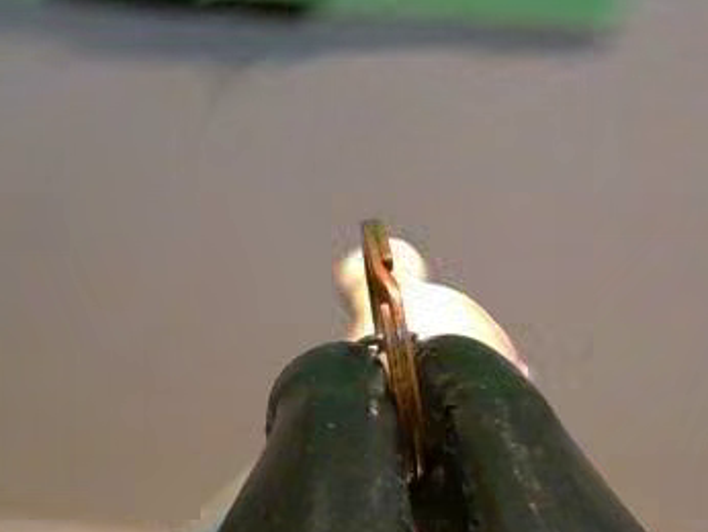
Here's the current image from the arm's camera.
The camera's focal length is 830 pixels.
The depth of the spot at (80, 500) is 803 millimetres.
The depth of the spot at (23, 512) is 816 millimetres.
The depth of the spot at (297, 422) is 72 millimetres.
